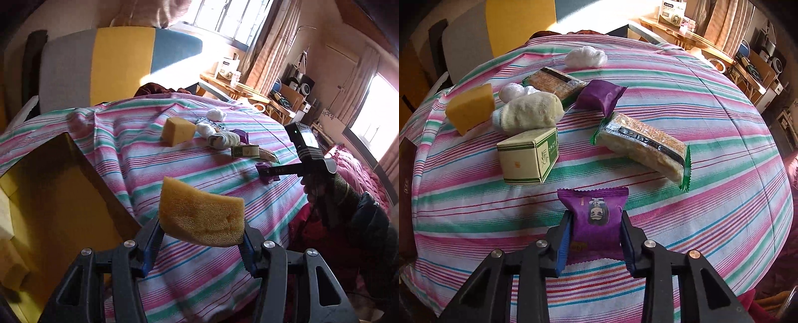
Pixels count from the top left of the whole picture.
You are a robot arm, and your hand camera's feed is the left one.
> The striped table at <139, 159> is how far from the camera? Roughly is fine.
Relative to the camera, the striped table at <139, 159> sits at a depth of 29cm.
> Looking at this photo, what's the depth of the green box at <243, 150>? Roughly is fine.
The scene depth at the green box at <243, 150> is 34cm.
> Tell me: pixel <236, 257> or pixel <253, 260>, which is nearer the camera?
In the comparison between pixel <236, 257> and pixel <253, 260>, the closer to the camera is pixel <253, 260>.
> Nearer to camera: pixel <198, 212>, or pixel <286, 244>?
Comparing pixel <198, 212> with pixel <286, 244>, the nearer to the camera is pixel <198, 212>.
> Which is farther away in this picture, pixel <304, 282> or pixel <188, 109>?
Out of pixel <304, 282> and pixel <188, 109>, the one further from the camera is pixel <188, 109>.
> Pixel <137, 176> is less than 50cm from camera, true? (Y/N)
Y
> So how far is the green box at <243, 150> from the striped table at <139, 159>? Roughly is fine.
The direct distance between the green box at <243, 150> and the striped table at <139, 159> works out to 23cm.
